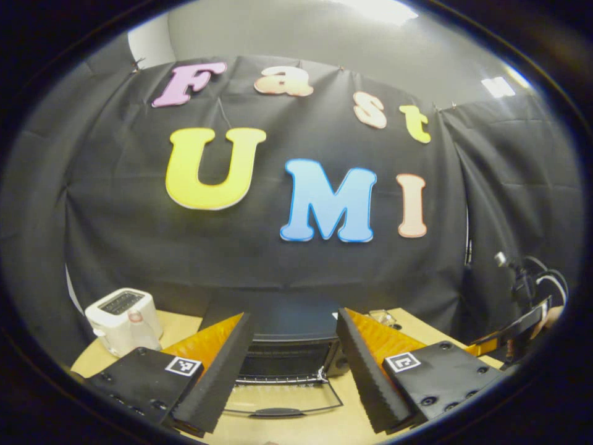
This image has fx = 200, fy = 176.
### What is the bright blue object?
It is a large cut-out letter M.

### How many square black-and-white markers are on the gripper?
There are two square markers.

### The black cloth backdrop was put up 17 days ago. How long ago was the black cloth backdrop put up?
17 days ago

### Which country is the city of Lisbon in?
Portugal

### What's the 3D distance the spot at pixel [433, 319] to the open oven located at [288, 352] in cm?
96.9 cm

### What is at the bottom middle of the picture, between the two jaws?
It is a small oven with its glass door open.

